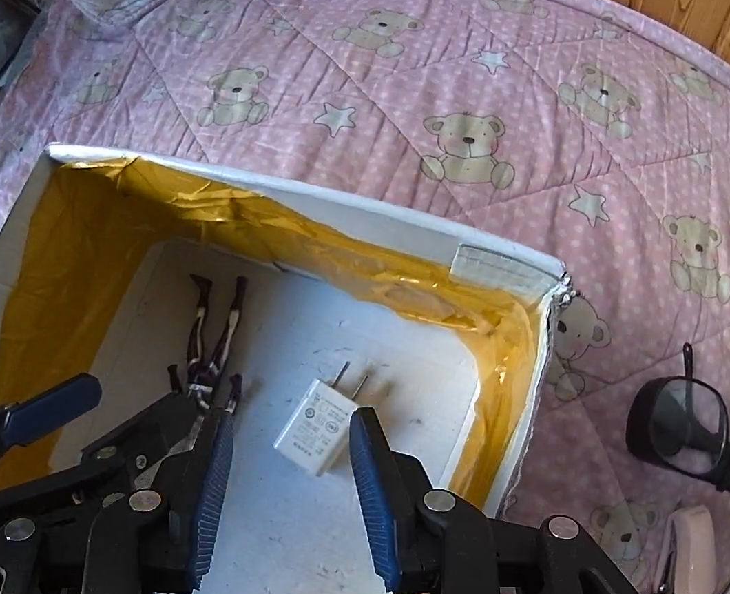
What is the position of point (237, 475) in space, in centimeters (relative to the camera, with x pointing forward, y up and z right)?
(22.0, -10.3, -7.0)

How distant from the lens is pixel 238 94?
296 millimetres

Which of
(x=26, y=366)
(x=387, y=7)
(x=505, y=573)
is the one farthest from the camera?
(x=387, y=7)

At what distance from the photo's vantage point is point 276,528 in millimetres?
210

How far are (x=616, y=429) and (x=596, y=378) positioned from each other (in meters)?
0.033

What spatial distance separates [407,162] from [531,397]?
0.637 feet

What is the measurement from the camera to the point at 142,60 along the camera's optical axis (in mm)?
327

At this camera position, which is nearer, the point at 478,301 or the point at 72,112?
the point at 478,301

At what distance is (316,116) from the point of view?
0.922 feet

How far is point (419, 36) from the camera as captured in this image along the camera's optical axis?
289 millimetres

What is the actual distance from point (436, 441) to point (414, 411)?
0.020 m

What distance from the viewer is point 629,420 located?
203 millimetres

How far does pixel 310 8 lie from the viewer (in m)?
0.317

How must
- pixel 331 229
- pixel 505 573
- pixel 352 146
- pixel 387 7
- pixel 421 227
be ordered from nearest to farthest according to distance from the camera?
pixel 505 573
pixel 421 227
pixel 331 229
pixel 352 146
pixel 387 7

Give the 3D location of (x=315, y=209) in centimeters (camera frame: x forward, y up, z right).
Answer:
(13.6, 2.9, -1.6)

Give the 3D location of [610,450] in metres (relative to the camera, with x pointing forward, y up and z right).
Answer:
(0.201, -0.083, 0.143)

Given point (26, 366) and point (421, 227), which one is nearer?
point (421, 227)

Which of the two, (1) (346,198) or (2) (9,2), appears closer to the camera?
(1) (346,198)

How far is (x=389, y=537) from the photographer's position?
7.3 cm

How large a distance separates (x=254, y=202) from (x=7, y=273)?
5.34 inches

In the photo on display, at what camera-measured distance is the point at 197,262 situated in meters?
0.256

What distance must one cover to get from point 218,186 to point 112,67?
326 millimetres

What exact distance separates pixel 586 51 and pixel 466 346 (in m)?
0.266
